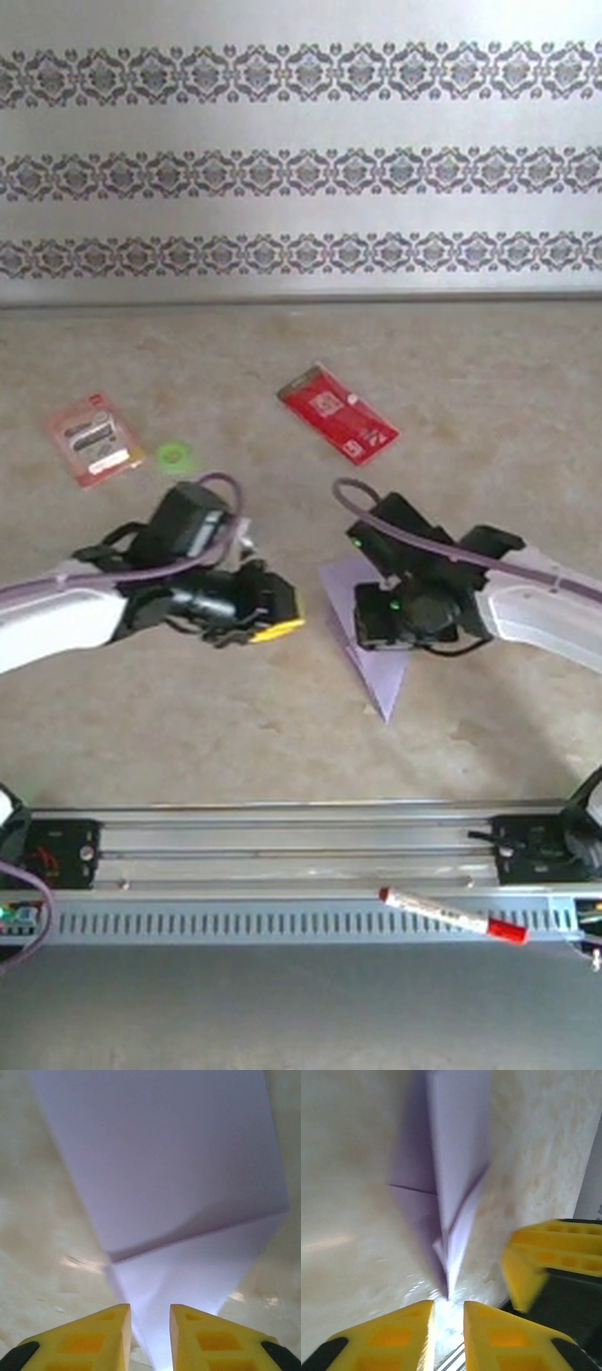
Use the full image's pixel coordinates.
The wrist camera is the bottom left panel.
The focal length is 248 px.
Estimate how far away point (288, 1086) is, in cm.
11.3
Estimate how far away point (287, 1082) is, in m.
0.113
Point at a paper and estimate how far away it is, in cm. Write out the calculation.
Position in the image: (169, 1177)
Edges: (92, 1223), (278, 1152)
Apparent size = sqrt((278 - 92)**2 + (1223 - 1152)**2) = 199 px
Real size ~ 10.6 cm
Distance = focal length * real size / apparent size = 248 * 10.6 / 199 = 13.2 cm
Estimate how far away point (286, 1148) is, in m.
0.118
